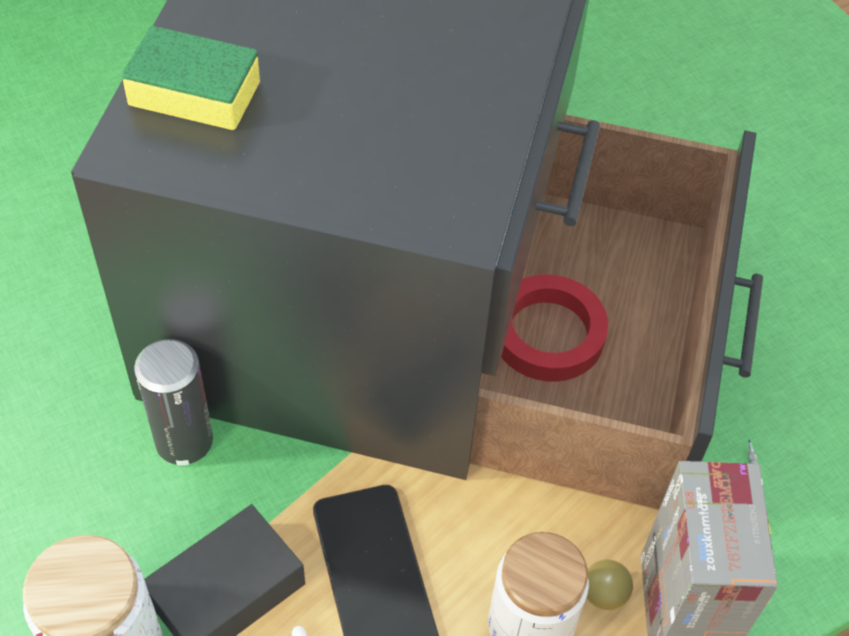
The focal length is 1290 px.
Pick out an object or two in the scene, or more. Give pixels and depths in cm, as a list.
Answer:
- jar [87,591]: 95.1 cm
- sponge [192,77]: 97.2 cm

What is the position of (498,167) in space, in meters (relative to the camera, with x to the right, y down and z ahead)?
(0.056, -0.114, 0.976)

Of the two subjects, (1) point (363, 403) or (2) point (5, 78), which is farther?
(2) point (5, 78)

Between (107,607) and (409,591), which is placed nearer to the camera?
(107,607)

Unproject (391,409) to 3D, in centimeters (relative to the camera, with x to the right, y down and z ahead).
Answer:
(-2.9, 7.9, 110.8)

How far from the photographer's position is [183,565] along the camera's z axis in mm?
1073

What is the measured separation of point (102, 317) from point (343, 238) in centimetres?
42.6

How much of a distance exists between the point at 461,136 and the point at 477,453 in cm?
31.1

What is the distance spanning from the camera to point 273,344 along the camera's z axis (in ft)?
3.516

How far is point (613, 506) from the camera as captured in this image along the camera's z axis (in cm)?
116.6

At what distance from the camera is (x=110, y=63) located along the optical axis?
4.823ft

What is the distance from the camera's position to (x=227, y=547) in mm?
1084

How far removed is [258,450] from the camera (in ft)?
3.895

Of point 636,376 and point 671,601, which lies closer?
point 671,601

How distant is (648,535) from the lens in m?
1.106

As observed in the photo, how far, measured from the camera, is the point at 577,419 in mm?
1073

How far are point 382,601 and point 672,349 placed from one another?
383 mm

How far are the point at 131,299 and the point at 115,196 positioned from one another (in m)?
0.135
